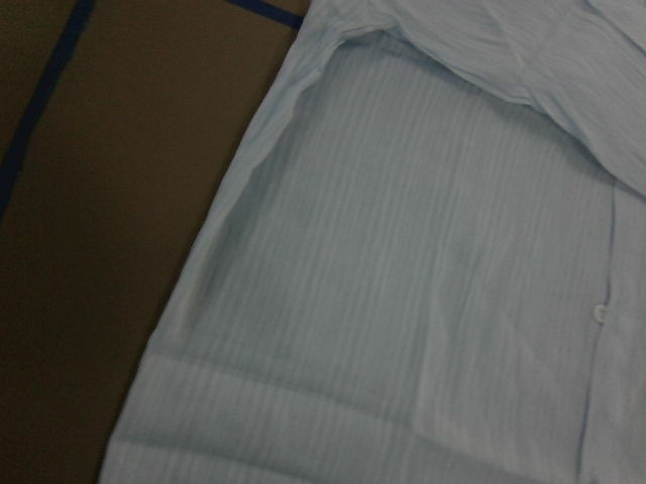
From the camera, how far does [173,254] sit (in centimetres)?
24.5

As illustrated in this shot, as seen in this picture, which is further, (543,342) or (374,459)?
(543,342)

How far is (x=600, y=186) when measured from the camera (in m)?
0.321

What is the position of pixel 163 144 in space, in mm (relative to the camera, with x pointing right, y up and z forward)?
(-87, 54, 255)

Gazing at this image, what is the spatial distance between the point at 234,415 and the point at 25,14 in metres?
0.241

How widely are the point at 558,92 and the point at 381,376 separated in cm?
23.3

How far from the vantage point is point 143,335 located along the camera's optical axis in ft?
0.770

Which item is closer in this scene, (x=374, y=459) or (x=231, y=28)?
(x=374, y=459)

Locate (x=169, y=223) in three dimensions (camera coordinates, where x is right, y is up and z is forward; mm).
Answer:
(-81, 11, 248)

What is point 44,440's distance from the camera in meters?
0.216

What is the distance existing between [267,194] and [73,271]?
106mm

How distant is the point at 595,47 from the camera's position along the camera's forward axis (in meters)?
0.343

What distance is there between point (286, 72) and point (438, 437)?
8.90 inches

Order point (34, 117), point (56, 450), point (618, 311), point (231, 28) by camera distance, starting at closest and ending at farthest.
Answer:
point (56, 450), point (34, 117), point (231, 28), point (618, 311)

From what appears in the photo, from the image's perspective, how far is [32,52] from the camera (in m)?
0.249

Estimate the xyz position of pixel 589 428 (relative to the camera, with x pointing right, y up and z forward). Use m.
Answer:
(0.160, -0.110, 0.281)

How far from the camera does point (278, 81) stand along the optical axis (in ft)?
0.910

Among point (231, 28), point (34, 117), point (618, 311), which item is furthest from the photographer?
point (618, 311)

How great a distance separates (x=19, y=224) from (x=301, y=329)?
0.150m

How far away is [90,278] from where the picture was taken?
234mm

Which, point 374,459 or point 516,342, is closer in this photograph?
point 374,459

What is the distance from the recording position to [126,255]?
240mm

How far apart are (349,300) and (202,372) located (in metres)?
0.086
